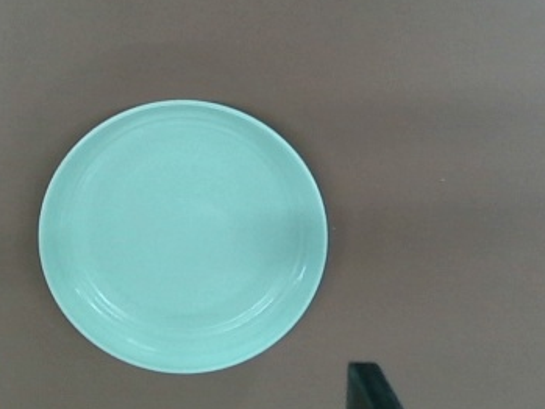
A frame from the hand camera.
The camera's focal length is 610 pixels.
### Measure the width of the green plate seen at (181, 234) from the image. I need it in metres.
0.197 metres

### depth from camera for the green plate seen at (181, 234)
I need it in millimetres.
439 millimetres

